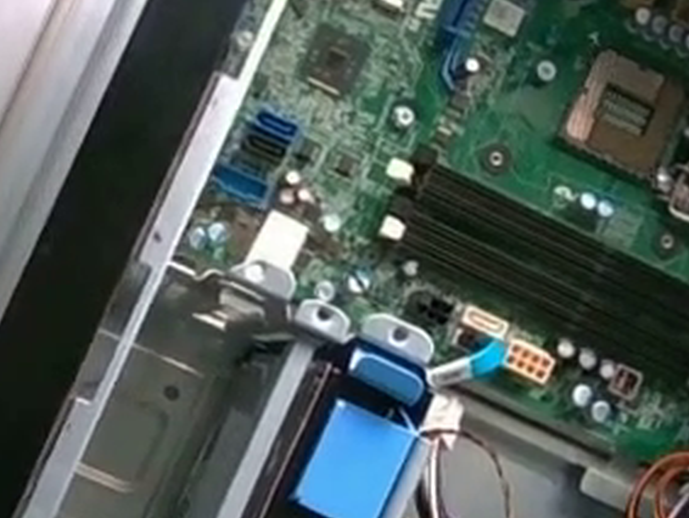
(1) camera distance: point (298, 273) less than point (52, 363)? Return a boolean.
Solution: False
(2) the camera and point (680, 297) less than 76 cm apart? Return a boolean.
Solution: True
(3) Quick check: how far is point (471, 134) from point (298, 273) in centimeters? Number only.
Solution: 8.5
